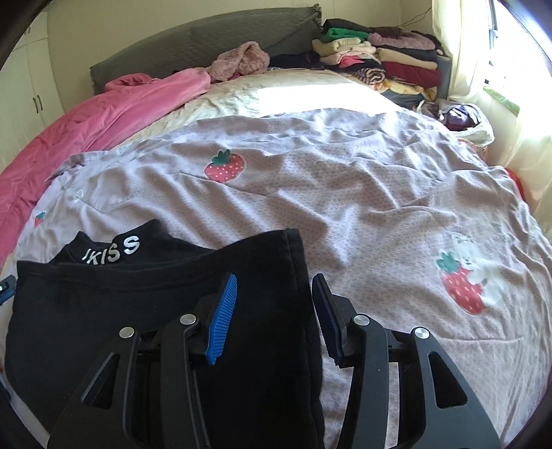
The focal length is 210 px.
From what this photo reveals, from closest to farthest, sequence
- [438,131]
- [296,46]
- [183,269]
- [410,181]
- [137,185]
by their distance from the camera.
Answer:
[183,269]
[410,181]
[137,185]
[438,131]
[296,46]

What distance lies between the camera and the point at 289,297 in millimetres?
129

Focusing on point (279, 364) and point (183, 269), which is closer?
point (279, 364)

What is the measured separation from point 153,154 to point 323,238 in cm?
31.6

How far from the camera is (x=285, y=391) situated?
3.80 inches

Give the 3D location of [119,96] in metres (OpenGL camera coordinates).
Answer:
(-0.654, 0.548, -0.585)

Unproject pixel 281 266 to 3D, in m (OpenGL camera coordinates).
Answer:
(0.005, -0.026, -0.139)

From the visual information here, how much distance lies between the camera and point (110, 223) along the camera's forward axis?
0.723 ft

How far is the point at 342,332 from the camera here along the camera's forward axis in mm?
70

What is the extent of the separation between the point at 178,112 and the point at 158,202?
602mm

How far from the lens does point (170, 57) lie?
1.193m

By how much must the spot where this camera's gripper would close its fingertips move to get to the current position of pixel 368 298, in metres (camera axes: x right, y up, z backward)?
(0.069, -0.016, -0.009)

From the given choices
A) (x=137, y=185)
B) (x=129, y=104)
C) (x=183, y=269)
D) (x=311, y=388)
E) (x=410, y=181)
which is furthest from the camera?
(x=129, y=104)

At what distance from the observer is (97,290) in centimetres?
14.0

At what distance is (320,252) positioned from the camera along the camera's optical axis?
0.528ft

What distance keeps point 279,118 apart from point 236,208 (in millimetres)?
237

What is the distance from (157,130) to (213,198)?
1.657ft

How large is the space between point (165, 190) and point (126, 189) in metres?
0.081

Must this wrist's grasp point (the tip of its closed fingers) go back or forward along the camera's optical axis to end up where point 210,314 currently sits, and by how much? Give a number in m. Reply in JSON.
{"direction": "back", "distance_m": 0.048}

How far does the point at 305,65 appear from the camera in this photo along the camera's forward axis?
118.1cm

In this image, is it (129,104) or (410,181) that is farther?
(129,104)

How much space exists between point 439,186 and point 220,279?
253mm

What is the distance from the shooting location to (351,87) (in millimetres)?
643

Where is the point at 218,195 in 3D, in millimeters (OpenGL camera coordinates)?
(-61, 34, -228)

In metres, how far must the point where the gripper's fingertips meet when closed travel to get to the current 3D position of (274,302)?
0.013

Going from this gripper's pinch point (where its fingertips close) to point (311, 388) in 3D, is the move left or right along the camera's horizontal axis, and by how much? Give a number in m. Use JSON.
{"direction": "right", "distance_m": 0.021}
